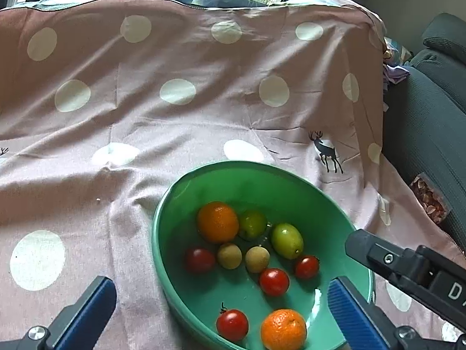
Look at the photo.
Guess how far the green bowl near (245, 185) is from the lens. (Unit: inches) 11.4 inches
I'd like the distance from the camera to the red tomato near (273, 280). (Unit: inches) 9.6 inches
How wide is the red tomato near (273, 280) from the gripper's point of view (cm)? 3.1 centimeters
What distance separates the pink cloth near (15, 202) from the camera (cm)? 21.9 centimeters
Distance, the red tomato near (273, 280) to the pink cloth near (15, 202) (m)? 0.300 meters
